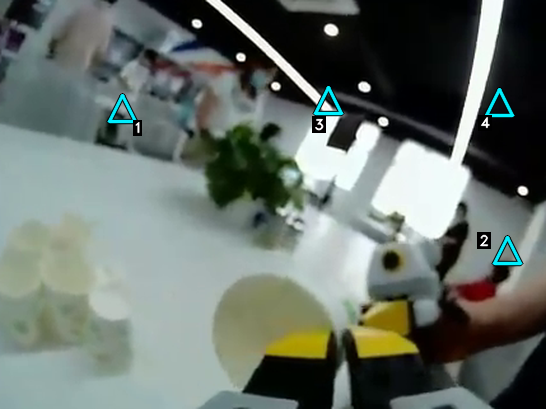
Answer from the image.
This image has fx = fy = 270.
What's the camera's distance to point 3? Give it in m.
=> 5.86 m
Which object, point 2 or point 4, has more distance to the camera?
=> Point 2
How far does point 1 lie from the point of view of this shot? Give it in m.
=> 2.46 m
